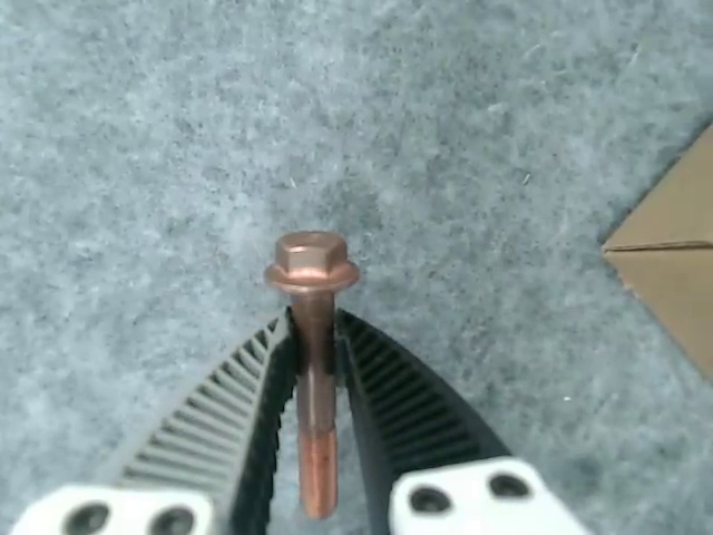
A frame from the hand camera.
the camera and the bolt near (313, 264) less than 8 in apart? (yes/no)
Yes
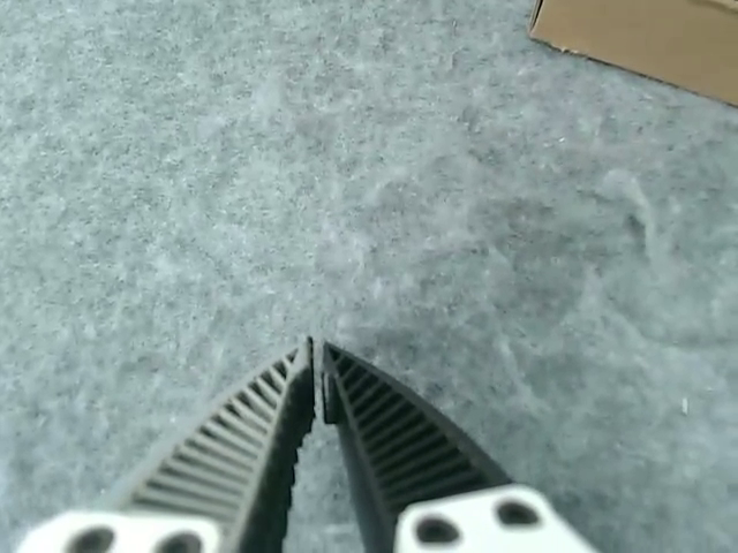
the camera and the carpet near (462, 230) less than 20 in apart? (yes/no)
Yes
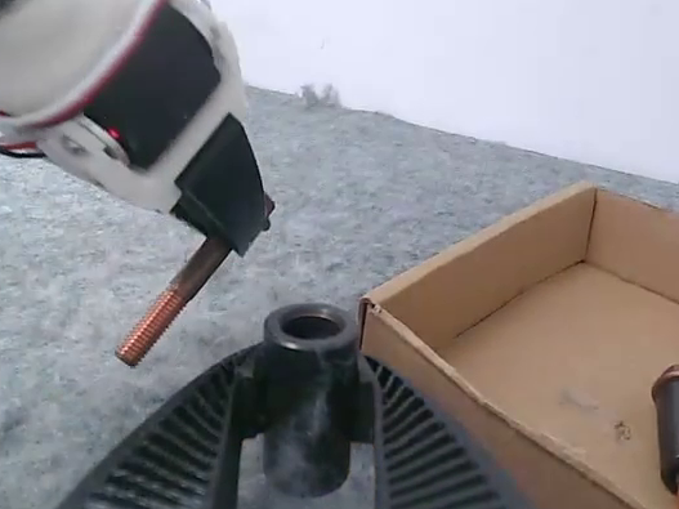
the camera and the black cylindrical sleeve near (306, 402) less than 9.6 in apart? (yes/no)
Yes
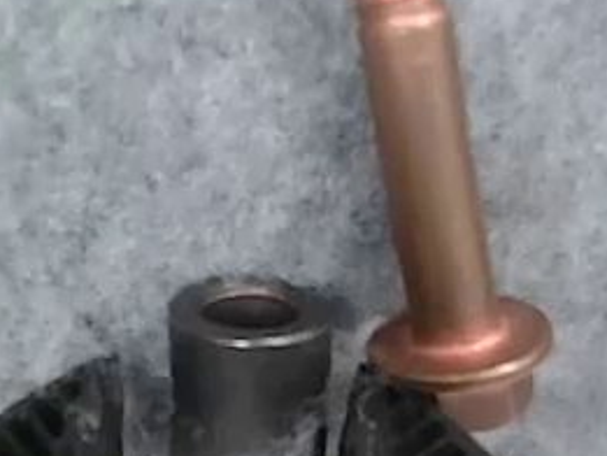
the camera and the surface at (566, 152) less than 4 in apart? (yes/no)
No
